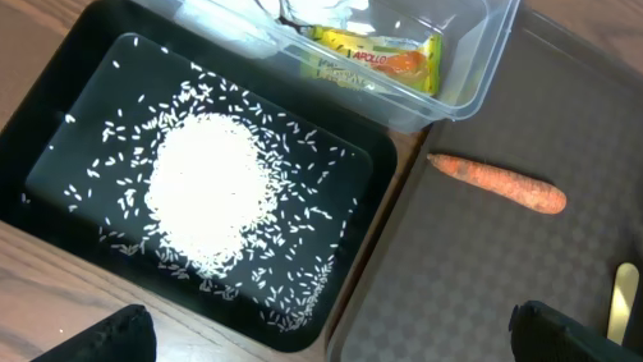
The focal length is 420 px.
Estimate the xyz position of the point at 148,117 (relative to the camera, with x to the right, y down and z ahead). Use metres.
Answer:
(-0.145, -0.054, 0.350)

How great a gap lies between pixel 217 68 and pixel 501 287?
1.048 ft

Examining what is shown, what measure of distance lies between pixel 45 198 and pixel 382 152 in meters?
0.276

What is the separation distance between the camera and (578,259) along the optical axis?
0.388 m

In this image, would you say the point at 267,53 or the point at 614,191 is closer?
the point at 267,53

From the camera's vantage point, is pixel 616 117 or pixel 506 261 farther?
pixel 616 117

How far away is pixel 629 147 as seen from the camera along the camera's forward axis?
41.5cm

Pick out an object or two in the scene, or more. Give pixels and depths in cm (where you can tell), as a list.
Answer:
- black tray [7,151]: 30.5 cm
- clear tub [480,24]
- white rice [206,184]: 34.8 cm
- wrapper [380,62]

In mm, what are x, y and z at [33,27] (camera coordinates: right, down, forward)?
(-243, -130, 351)

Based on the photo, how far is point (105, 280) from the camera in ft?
1.087

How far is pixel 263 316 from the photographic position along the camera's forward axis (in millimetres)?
341

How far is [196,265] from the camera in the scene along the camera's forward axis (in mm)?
339

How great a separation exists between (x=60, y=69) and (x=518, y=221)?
40.9 centimetres

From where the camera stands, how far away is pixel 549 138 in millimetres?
404

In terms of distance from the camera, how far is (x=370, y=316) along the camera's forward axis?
35.4 centimetres

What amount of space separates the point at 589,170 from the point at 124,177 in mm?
433

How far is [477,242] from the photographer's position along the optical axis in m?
0.377
